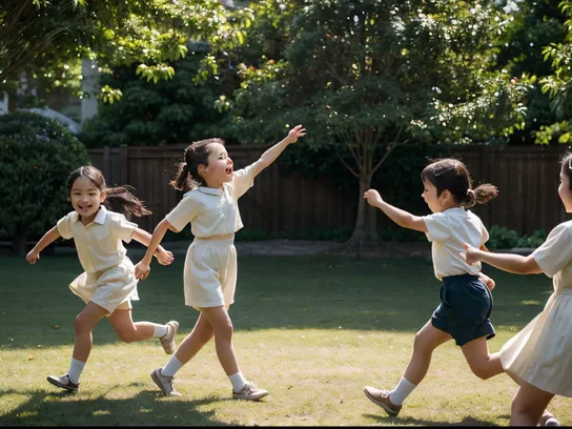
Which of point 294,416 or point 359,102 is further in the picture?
point 359,102

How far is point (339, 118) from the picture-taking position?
13904mm

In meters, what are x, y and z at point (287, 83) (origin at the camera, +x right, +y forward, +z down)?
(0.03, 14.96, -2.31)

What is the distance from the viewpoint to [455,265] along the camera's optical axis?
4775 millimetres

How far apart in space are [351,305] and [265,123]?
557 centimetres

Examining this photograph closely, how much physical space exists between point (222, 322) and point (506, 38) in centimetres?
1147

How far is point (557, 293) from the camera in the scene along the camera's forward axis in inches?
167

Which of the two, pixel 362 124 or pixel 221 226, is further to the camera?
pixel 362 124

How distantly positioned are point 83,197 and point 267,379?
1.76 metres

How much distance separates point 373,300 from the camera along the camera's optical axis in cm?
1031

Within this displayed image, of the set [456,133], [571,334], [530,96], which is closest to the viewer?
[571,334]

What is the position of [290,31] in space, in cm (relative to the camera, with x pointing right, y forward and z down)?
(8, 1481, -320)

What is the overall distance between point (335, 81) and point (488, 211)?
13.8 ft

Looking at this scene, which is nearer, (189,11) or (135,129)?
(189,11)

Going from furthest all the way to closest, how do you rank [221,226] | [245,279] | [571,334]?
[245,279] → [221,226] → [571,334]

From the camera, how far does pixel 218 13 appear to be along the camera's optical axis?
32.9 ft

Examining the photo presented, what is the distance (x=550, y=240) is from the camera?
13.8 ft

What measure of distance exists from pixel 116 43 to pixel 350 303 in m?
4.09

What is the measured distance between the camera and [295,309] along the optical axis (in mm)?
9508

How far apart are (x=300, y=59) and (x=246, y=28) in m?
2.08

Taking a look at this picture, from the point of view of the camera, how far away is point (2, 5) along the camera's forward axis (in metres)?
8.67

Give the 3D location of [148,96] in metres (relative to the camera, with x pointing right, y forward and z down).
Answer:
(-3.40, 21.01, -2.93)

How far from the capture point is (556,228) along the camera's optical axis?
169 inches
